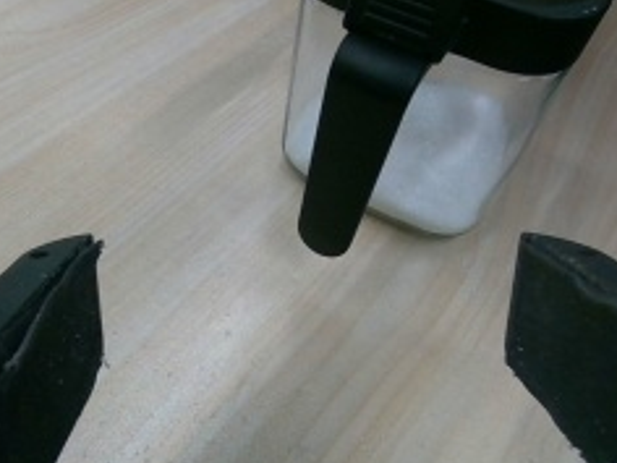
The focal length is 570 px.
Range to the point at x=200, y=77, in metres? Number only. 0.227
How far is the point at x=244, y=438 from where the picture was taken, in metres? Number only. 0.142
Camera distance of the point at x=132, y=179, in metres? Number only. 0.189
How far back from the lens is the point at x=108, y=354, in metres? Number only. 0.150
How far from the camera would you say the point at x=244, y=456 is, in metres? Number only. 0.139
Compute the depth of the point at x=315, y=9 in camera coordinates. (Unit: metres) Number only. 0.151
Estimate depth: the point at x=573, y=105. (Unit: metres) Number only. 0.247
